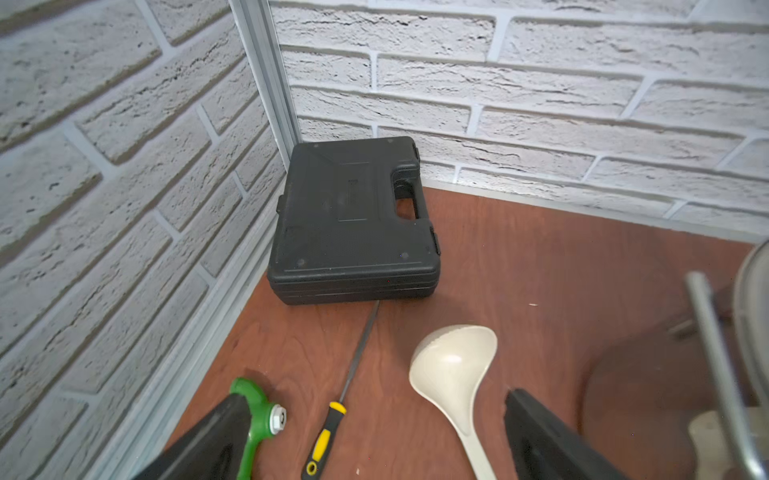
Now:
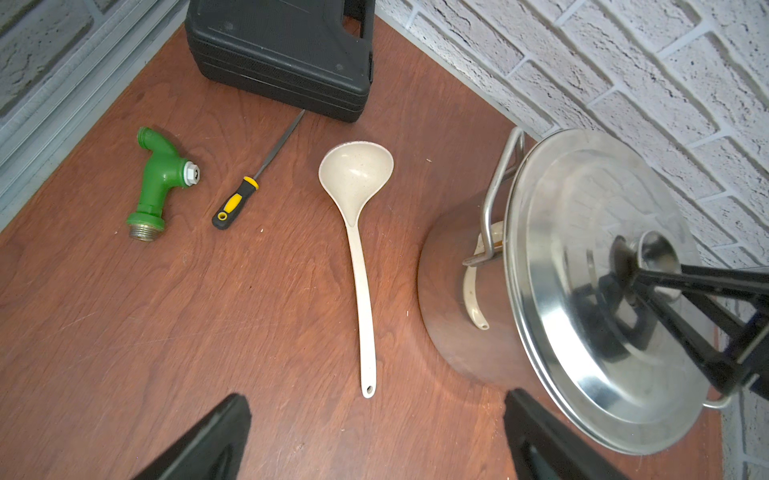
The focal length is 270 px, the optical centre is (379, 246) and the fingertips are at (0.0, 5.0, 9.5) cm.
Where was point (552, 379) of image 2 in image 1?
out of view
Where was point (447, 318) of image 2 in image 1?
out of view
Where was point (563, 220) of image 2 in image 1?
out of view
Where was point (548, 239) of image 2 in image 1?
out of view
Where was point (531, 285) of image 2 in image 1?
out of view
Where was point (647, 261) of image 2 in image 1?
out of view
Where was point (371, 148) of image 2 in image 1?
[464, 329]
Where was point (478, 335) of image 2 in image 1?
out of view
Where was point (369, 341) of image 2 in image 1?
out of view
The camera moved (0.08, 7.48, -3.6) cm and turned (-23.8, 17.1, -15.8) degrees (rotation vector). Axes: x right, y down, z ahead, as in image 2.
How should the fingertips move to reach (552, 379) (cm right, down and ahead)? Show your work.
Match in image 1: out of view, so can't triangulate
Depth ≈ 19.1 cm
Right of the camera ≈ 12.3 cm
Down from the camera ≈ 8.8 cm
From the fingertips = (right, down, depth) - fingertips = (12.3, 8.8, 19.1) - (0.0, 5.0, 9.5) = (12.3, 3.8, 9.6) cm
Would closing now pinch that exact spot? no
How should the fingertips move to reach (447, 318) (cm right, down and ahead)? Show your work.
Match in image 1: out of view, so can't triangulate
Depth ≈ 29.5 cm
Right of the camera ≈ 7.4 cm
Down from the camera ≈ 7.3 cm
From the fingertips = (right, down, depth) - fingertips = (7.4, 7.3, 29.5) - (0.0, 5.0, 9.5) = (7.4, 2.3, 20.0) cm
Would closing now pinch that exact spot? no
